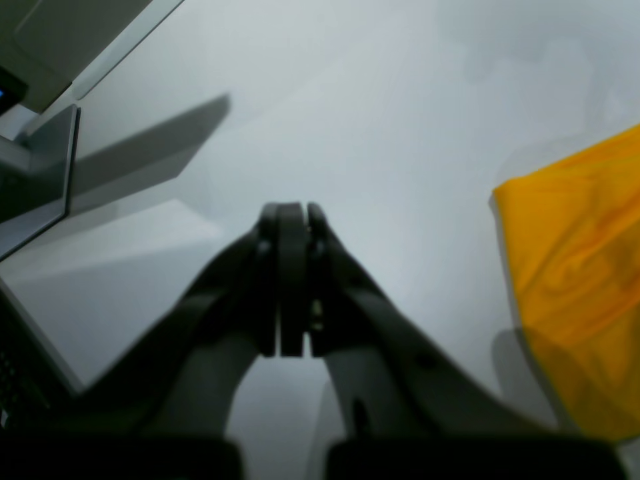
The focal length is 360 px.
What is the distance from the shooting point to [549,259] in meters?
0.220

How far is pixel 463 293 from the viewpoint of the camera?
0.243 metres

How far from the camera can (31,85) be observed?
23.86 inches

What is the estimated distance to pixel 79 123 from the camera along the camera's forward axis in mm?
572

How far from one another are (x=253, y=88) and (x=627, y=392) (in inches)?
15.48

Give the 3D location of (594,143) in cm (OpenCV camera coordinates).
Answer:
(16.2, -5.8, 22.9)

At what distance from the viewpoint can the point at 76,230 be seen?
1.607 ft

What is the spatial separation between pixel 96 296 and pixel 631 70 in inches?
20.85

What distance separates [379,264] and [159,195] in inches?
11.45

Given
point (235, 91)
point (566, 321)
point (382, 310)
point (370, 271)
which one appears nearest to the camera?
point (382, 310)

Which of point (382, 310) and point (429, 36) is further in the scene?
point (429, 36)

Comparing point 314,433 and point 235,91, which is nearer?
point 314,433

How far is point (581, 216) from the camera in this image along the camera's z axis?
0.717 feet

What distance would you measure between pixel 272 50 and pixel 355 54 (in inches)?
4.39

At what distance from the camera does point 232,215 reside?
363mm

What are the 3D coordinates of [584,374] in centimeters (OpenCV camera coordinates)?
(13.6, 7.0, 19.7)

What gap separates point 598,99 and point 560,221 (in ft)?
0.267

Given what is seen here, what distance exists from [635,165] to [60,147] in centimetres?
69.9

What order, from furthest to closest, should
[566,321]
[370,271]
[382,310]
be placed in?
[370,271] → [566,321] → [382,310]

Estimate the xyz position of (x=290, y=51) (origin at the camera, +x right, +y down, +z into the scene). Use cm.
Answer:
(-3.3, -20.1, 38.5)

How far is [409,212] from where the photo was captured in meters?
0.275

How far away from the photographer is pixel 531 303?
0.218 meters

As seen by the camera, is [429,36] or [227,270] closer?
[227,270]
